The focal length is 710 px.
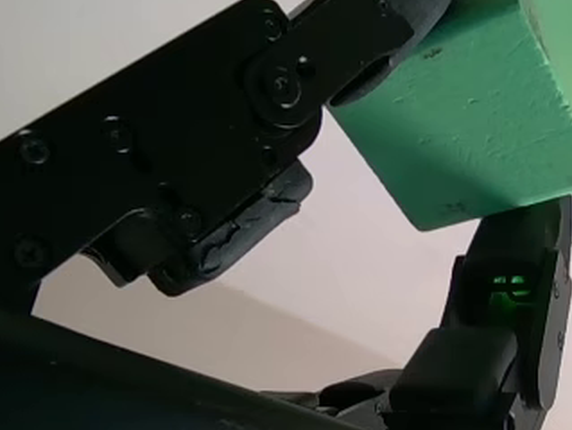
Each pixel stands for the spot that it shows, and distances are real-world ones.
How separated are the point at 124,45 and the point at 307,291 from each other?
26.1 cm

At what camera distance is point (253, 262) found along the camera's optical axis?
0.622 m

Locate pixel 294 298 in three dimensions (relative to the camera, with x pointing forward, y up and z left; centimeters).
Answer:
(64.3, -7.6, -0.9)

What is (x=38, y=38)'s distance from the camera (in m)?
0.493

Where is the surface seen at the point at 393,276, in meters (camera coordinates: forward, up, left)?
(0.555, -0.049, -0.086)

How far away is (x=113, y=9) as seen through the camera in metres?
0.442

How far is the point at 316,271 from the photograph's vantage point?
59.4 cm

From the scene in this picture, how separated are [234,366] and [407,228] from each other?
0.284m

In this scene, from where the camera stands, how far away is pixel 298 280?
616 mm

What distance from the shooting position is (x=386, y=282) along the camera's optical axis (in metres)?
0.567

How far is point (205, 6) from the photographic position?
1.348 feet

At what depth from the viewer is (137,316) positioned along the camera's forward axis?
27.61 inches

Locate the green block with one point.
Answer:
[497,79]
